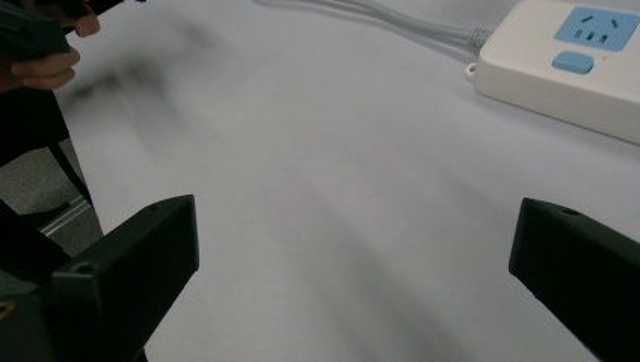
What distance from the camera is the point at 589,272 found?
69mm

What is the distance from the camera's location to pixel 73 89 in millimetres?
369

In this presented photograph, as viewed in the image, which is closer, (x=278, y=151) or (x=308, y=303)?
(x=308, y=303)

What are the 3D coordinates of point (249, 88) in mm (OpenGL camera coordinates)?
(-61, 83, -288)

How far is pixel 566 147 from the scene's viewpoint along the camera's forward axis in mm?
186

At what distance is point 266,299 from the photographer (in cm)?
18.7

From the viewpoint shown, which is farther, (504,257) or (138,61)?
(138,61)

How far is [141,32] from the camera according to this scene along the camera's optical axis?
398 millimetres

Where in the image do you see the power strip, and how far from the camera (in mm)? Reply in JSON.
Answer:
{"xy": [566, 64], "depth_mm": 180}

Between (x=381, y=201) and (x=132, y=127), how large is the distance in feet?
0.805

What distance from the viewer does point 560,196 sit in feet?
0.568

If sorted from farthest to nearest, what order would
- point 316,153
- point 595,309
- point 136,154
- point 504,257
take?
1. point 136,154
2. point 316,153
3. point 504,257
4. point 595,309

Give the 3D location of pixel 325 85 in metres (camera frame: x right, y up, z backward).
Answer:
(0.005, 0.079, -0.266)

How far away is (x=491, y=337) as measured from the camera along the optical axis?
149 mm

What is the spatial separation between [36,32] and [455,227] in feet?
0.931

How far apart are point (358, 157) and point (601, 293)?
162mm

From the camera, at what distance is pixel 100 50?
0.401 meters

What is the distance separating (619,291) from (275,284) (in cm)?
15.7
